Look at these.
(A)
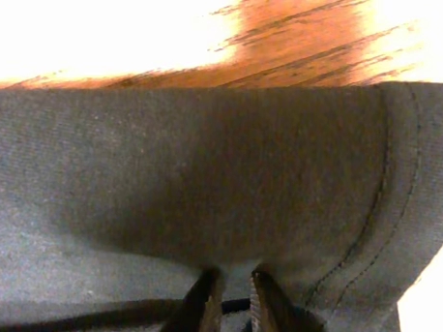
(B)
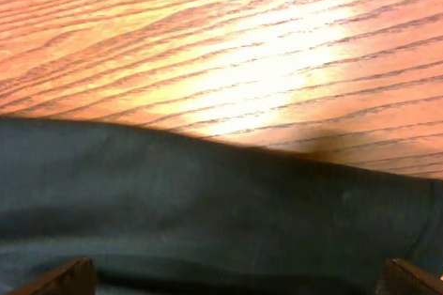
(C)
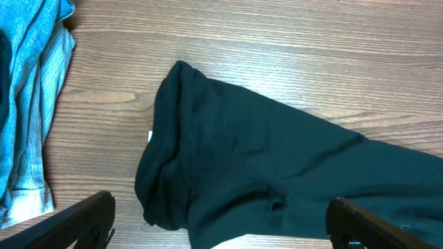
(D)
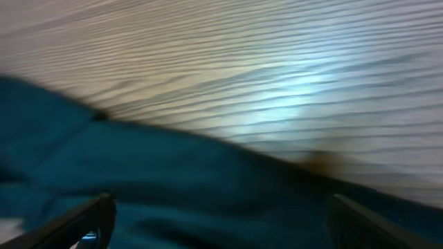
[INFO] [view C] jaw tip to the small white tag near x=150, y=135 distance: 25.3 cm
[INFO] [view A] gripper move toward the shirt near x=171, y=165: 1.6 cm to the left, then 3.9 cm up, then 0.3 cm forward
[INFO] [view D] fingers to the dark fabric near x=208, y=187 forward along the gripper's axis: 9.0 cm
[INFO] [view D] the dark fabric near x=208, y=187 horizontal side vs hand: left
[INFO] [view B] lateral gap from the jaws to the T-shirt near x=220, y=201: 1.0 cm to the left
